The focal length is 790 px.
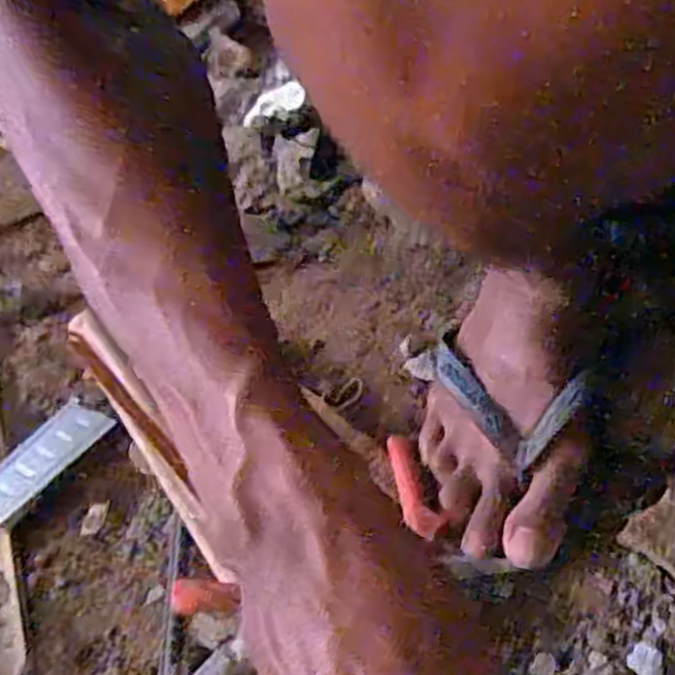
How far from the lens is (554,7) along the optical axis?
1.509 feet

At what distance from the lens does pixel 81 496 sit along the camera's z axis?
0.52 meters

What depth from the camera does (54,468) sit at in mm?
529

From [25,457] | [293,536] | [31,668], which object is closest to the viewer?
[293,536]

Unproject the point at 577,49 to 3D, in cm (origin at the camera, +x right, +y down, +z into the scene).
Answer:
(14.0, -16.4, 46.6)

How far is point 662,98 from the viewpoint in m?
0.47

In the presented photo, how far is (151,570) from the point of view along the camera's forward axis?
0.47m

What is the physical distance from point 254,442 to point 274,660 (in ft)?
0.23

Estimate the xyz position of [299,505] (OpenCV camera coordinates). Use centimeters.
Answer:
(-1.1, 5.4, 24.8)

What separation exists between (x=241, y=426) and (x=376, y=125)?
0.26 metres

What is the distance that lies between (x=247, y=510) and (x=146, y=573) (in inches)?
9.85

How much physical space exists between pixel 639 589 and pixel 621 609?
0.58 inches

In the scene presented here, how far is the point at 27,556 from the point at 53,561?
1.5 cm

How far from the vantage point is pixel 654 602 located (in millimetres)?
372

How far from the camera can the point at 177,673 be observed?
41.4cm

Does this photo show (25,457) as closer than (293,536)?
No

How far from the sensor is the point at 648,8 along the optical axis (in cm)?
45.7

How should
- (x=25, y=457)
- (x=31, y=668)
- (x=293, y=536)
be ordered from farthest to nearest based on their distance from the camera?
(x=25, y=457), (x=31, y=668), (x=293, y=536)

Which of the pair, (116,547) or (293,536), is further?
(116,547)

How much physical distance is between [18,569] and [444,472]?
0.26 metres

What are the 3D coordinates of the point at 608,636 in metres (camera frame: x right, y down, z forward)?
(0.136, 0.150, 0.368)

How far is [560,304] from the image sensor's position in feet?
1.53
